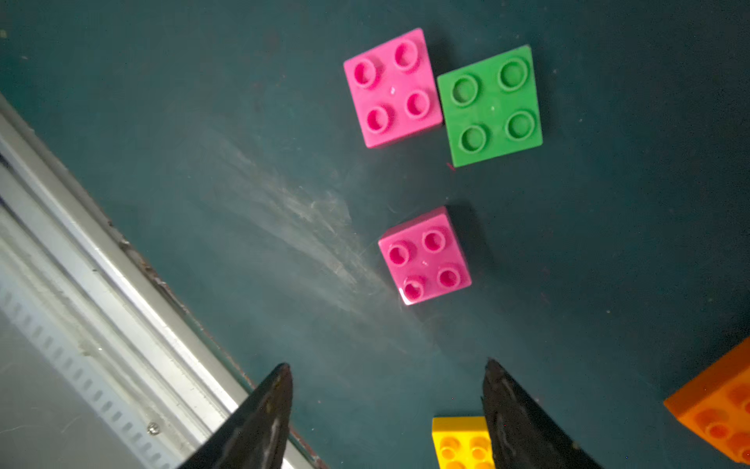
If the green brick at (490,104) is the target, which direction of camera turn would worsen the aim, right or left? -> left
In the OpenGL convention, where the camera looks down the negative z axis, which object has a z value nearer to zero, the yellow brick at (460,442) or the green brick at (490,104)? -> the green brick
